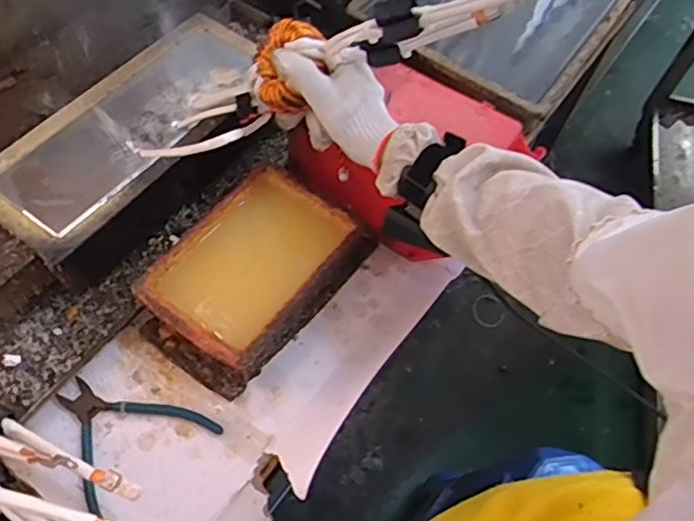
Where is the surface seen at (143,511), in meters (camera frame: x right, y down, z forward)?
(-0.174, 0.215, 0.512)

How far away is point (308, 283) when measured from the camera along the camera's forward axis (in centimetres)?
57.0

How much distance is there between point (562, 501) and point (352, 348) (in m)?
0.232

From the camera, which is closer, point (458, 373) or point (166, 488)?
point (166, 488)

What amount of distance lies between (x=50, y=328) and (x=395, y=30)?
0.427m

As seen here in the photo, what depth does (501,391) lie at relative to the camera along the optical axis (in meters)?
1.471

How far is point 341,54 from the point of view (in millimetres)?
545

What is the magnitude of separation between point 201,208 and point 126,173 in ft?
0.329

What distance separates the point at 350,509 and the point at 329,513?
4.9 cm

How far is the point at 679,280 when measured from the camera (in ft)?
0.974

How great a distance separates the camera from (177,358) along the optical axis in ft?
1.910

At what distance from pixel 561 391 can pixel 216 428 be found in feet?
3.611

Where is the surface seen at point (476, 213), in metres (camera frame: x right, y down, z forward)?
(0.100, -0.036, 0.467)

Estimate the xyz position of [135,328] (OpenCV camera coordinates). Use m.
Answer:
(-0.208, 0.067, 0.592)

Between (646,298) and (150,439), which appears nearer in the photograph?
(646,298)

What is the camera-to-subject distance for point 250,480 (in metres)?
0.531

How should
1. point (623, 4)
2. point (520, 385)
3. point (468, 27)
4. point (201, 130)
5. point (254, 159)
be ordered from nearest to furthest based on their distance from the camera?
point (468, 27) < point (201, 130) < point (254, 159) < point (623, 4) < point (520, 385)

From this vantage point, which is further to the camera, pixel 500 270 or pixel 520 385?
pixel 520 385

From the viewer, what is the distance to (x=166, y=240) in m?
0.647

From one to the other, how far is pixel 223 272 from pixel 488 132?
1.161 ft

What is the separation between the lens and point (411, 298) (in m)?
0.637

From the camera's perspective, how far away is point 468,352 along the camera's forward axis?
1.516 meters

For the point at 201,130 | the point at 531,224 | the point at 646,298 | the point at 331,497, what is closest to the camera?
the point at 646,298
